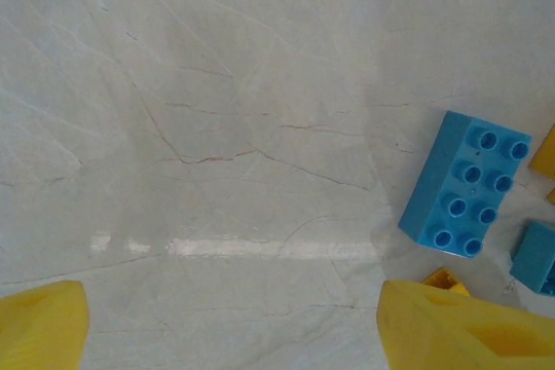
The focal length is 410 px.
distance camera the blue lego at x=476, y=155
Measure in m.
Looks like 0.179 m.
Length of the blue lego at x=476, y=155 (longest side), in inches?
It comes to about 2.4 in.
